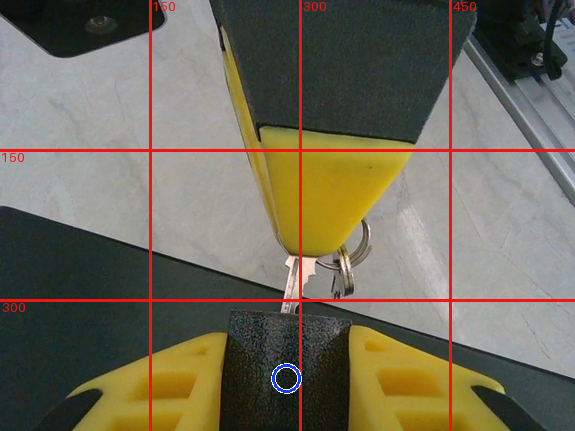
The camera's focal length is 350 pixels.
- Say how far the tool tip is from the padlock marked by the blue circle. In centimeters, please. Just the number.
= 1
